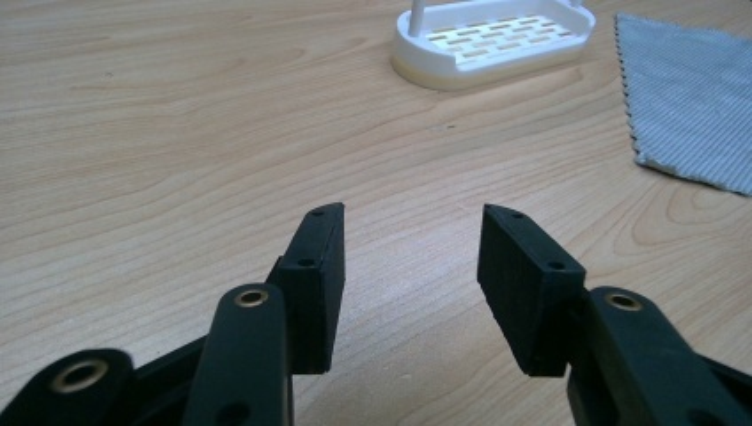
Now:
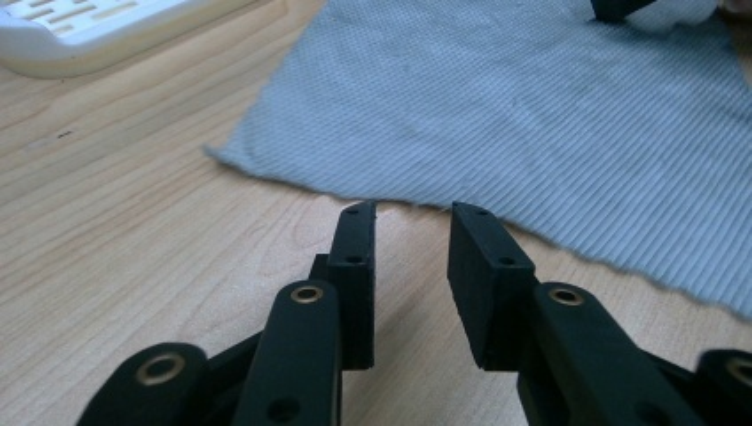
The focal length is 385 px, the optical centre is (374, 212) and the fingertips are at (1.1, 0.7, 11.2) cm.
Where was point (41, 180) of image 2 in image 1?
[444, 152]
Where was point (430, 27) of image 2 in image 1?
[710, 84]
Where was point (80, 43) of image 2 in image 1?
[465, 70]
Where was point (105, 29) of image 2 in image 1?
[478, 65]
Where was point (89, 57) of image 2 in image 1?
[462, 80]
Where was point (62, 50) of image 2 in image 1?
[453, 72]
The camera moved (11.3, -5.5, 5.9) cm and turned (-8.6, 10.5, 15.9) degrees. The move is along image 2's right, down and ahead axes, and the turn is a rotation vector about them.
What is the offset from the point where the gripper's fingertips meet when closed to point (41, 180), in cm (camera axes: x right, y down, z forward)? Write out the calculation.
In image 1: (444, 152)
Lens distortion: small
With the camera's turn undone = (444, 152) rotated by (8.6, -10.5, -15.9) degrees = (347, 85)
Disparity in x = 347 − 41 = 306 px
Pixels from centre = 347 − 374 = -27 px
Depth = (focal length × move right − pixels from centre × move ahead) ÷ disparity = (385 × 11.3 − (-27) × 5.9) ÷ 306 = (4350.5 − (-159.3)) ÷ 306 = 4509.8 ÷ 306 = 14.7 cm
Right of the camera = (x − centre x) × depth ÷ focal length = (41 − 374) × 14.7 ÷ 385 = -12.7 cm
Down from the camera = (y − centre y) × depth ÷ focal length = (180 − 212) × 14.7 ÷ 385 = -1.2 cm
Offset = (right, down, depth) − fingertips = (-12.7, -1.2, 14.7) − (1.1, 0.7, 11.2) = (-13.8, -1.9, 3.5) cm
Between the fingers? no
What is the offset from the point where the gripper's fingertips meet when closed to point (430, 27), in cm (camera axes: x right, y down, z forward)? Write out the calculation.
In image 1: (710, 84)
Lens distortion: small
With the camera's turn undone = (710, 84) rotated by (8.6, -10.5, -15.9) degrees = (571, -39)
Disparity in x = 571 − 430 = 141 px
Pixels from centre = 571 − 374 = 197 px
Depth = (focal length × move right − pixels from centre × move ahead) ÷ disparity = (385 × 11.3 − 197 × 5.9) ÷ 141 = (4350.5 − 1162.3) ÷ 141 = 3188.2 ÷ 141 = 22.6 cm
Right of the camera = (x − centre x) × depth ÷ focal length = (430 − 374) × 22.6 ÷ 385 = 3.3 cm
Down from the camera = (y − centre y) × depth ÷ focal length = (27 − 212) × 22.6 ÷ 385 = -10.9 cm
Offset = (right, down, depth) − fingertips = (3.3, -10.9, 22.6) − (1.1, 0.7, 11.2) = (2.2, -11.6, 11.4) cm
Between the fingers? no
